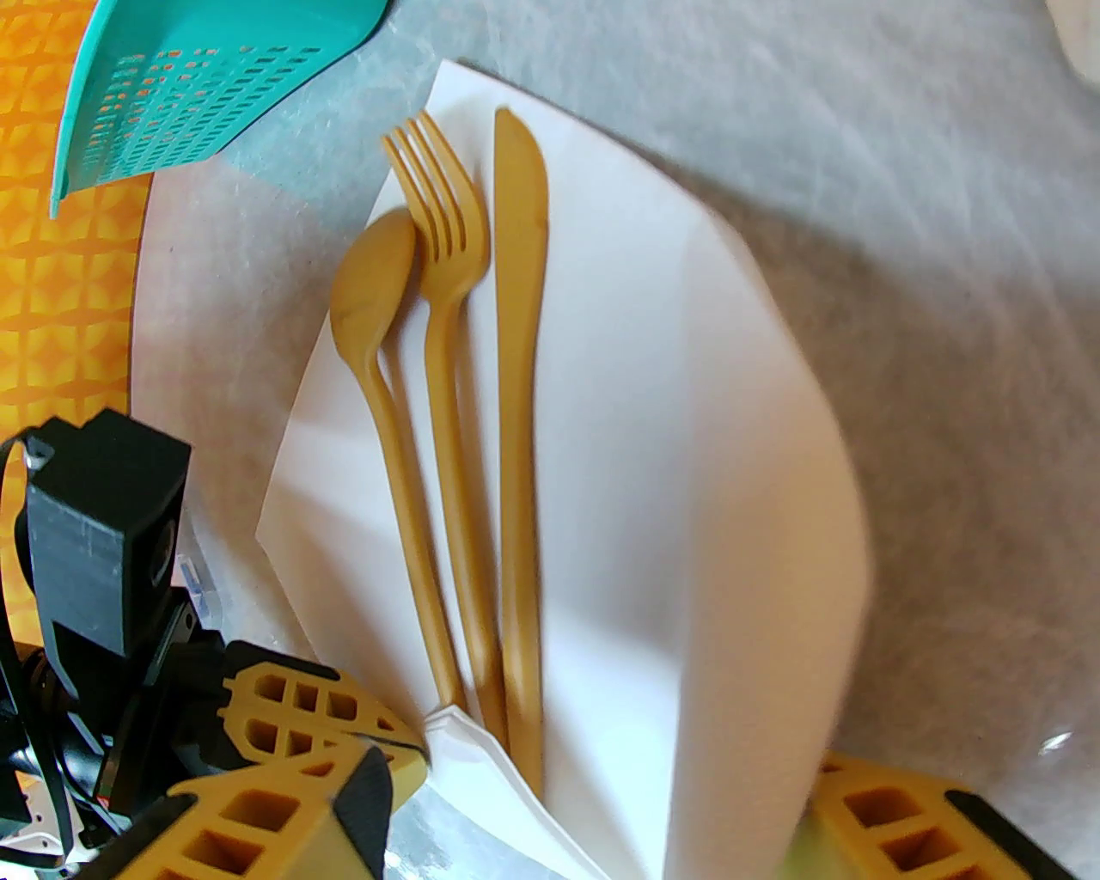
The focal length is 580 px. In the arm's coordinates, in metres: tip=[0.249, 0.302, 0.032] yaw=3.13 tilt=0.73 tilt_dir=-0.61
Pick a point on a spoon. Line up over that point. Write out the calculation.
Spoon: pixel (374, 275)
Going straight down, the gripper lands at: (648, 696)
Gap right in the picture ≈ -0.071 m
Gap up in the picture ≈ 0.095 m
Picture right, in the arm's axes = (cos(yaw), sin(yaw)) = (cos(3.13), sin(3.13)) = (-1.000, 0.012)
Picture up, in the arm's axes = (-sin(yaw), cos(yaw)) = (-0.012, -1.000)
Move = gap right × picture right + gap up × picture up = -0.071 × (-1.000, 0.012) + 0.095 × (-0.012, -1.000) = (0.070, -0.096) m
Target = tip + move = (0.249, 0.302) + (0.070, -0.096) = (0.319, 0.206) m
Distance to move = √(0.070² + (-0.096)²) = 0.119 m
Lined up already (within 0.02 m)? 0.119 ≥ 0.02, so no
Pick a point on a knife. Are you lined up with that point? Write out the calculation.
Knife: pixel (520, 258)
Going straight down, the gripper lands at: (648, 696)
Gap right in the picture ≈ -0.029 m
Gap up in the picture ≈ 0.092 m
Picture right, in the arm's axes = (cos(yaw), sin(yaw)) = (cos(3.13), sin(3.13)) = (-1.000, 0.012)
Picture up, in the arm's axes = (-sin(yaw), cos(yaw)) = (-0.012, -1.000)
Move = gap right × picture right + gap up × picture up = -0.029 × (-1.000, 0.012) + 0.092 × (-0.012, -1.000) = (0.028, -0.092) m
Target = tip + move = (0.249, 0.302) + (0.028, -0.092) = (0.277, 0.210) m
Distance to move = √(0.028² + (-0.092)²) = 0.096 m
Lined up (within 0.02 m)? 0.096 ≥ 0.02, so no
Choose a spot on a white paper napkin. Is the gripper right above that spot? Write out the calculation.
White paper napkin: pixel (687, 430)
Going straight down, the gripper lands at: (648, 696)
Gap right in the picture ≈ 0.007 m
Gap up in the picture ≈ 0.055 m
Picture right, in the arm's axes = (cos(yaw), sin(yaw)) = (cos(3.13), sin(3.13)) = (-1.000, 0.012)
Picture up, in the arm's axes = (-sin(yaw), cos(yaw)) = (-0.012, -1.000)
Move = gap right × picture right + gap up × picture up = 0.007 × (-1.000, 0.012) + 0.055 × (-0.012, -1.000) = (-0.008, -0.055) m
Target = tip + move = (0.249, 0.302) + (-0.008, -0.055) = (0.241, 0.247) m
Distance to move = √((-0.008)² + (-0.055)²) = 0.056 m
Lined up (within 0.02 m)? 0.056 ≥ 0.02, so no
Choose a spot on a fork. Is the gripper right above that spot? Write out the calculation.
Fork: pixel (438, 223)
Going straight down, the gripper lands at: (648, 696)
Gap right in the picture ≈ -0.053 m
Gap up in the picture ≈ 0.105 m
Picture right, in the arm's axes = (cos(yaw), sin(yaw)) = (cos(3.13), sin(3.13)) = (-1.000, 0.012)
Picture up, in the arm's axes = (-sin(yaw), cos(yaw)) = (-0.012, -1.000)
Move = gap right × picture right + gap up × picture up = -0.053 × (-1.000, 0.012) + 0.105 × (-0.012, -1.000) = (0.052, -0.106) m
Target = tip + move = (0.249, 0.302) + (0.052, -0.106) = (0.301, 0.196) m
Distance to move = √(0.052² + (-0.106)²) = 0.118 m
Lined up (within 0.02 m)? 0.118 ≥ 0.02, so no
